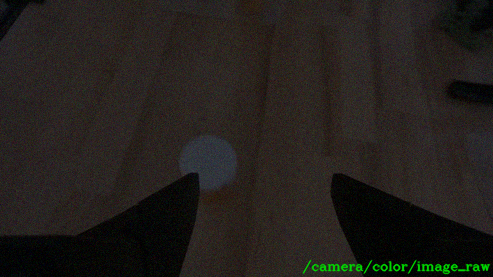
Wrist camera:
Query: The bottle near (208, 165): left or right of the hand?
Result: left
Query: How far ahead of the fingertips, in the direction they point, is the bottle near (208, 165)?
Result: about 7.8 cm
